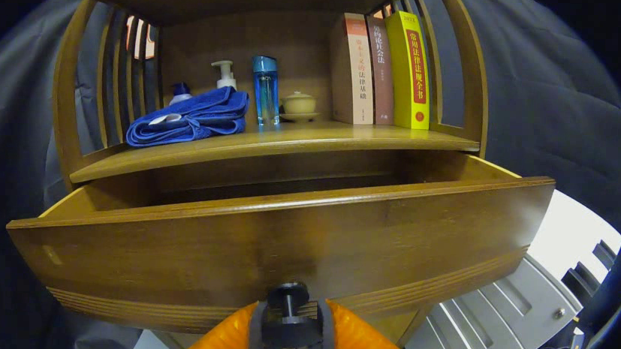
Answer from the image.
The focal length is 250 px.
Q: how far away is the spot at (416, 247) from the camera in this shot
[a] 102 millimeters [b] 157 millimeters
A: b
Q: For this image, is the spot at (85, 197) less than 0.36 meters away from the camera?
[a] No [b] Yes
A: b
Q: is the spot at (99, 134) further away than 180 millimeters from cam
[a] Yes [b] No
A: a
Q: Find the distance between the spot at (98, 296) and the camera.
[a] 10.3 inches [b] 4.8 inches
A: b
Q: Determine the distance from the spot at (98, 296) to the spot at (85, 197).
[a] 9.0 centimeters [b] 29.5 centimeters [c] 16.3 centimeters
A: c
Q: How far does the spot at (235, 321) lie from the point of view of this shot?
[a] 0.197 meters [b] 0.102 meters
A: b
